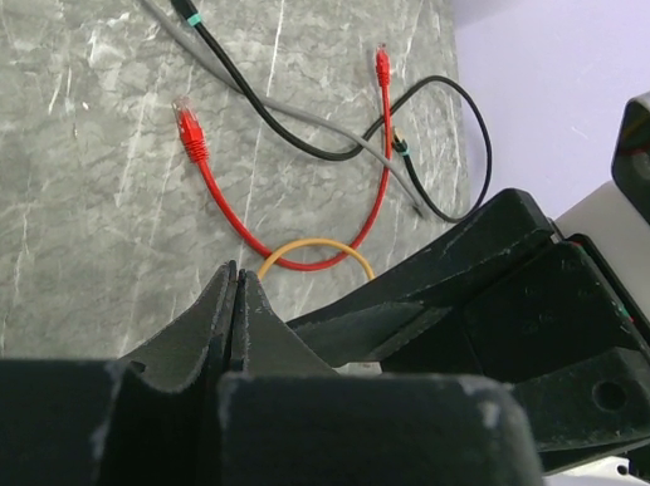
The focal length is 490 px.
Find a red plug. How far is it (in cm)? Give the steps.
Position in the image: (192, 137)
Opposite edges: (176, 99), (203, 161)
Size in pixels = √((203 − 176)² + (161 − 99)²) = 68 px
True size ≈ 4.6 cm
Depth = focal length × true size ÷ size in pixels = 490 × 4.6 ÷ 68 = 33.1 cm
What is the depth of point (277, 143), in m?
0.40
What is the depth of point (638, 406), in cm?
12.4
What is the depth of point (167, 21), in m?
0.32
